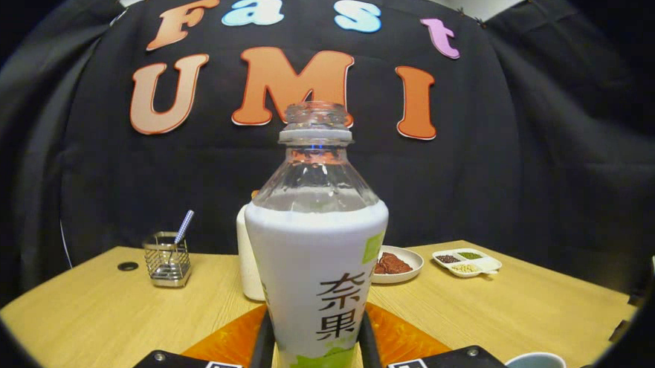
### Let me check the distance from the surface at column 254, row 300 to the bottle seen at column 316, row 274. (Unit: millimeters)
333

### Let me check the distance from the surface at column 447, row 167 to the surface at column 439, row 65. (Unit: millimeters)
470

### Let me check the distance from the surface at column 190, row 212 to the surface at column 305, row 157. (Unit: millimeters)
440

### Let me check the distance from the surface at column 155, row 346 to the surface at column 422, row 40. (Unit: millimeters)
1229

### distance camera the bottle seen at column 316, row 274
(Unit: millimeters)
82

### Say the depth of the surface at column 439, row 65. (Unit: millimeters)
777

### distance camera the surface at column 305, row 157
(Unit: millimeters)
95

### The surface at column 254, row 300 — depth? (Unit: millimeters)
340

